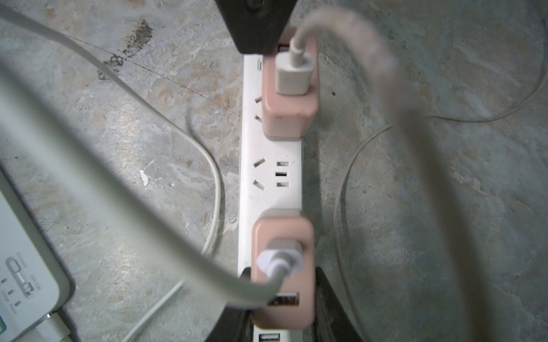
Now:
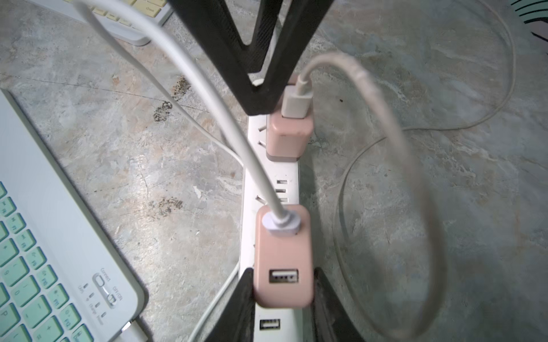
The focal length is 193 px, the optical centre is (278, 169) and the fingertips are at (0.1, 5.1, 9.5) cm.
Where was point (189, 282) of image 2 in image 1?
[123, 278]
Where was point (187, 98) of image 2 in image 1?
[144, 55]
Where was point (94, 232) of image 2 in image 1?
[11, 208]
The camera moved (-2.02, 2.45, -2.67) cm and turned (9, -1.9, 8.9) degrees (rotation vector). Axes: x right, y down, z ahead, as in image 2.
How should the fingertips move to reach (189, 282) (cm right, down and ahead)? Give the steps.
Match in image 1: (123, 278)
Lens distortion: small
With the camera's turn undone = (123, 278) rotated by (-9, 1.9, -8.9) degrees = (138, 344)
Disparity in y = 344 - 282 = 62 px
Pixels from centre = 344 - 169 = 175 px
Depth = (focal length * move down - pixels from centre * move ahead) / disparity = (193 * 2.45 - 175 * (-2.67)) / 62 = (472.85 - (-467.25)) / 62 = 940.1 / 62 = 15.2 cm
Right of the camera ~ -7.1 cm
Down from the camera ~ 8.4 cm
From the fingertips = (right, down, depth) - fingertips = (-7.1, 8.4, 15.2) - (0.1, 5.1, 9.5) = (-7.2, 3.3, 5.7) cm
Between the fingers? no
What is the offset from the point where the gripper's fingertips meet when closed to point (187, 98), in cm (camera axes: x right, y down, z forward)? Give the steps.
Match in image 1: (144, 55)
Lens distortion: small
With the camera's turn undone = (144, 55) rotated by (-9, 1.9, -8.9) degrees = (149, 114)
Disparity in x = 149 - 187 = -38 px
Pixels from centre = 149 - 278 = -129 px
Depth = (focal length * move right - pixels from centre * move ahead) / disparity = (193 * (-2.02) - (-129) * (-2.67)) / (-38) = (-389.86 - 344.43) / (-38) = -734.29 / (-38) = 19.3 cm
Right of the camera ~ -9.2 cm
Down from the camera ~ -6.7 cm
From the fingertips = (right, down, depth) - fingertips = (-9.2, -6.7, 19.3) - (0.1, 5.1, 9.5) = (-9.3, -11.8, 9.8) cm
Between the fingers? no
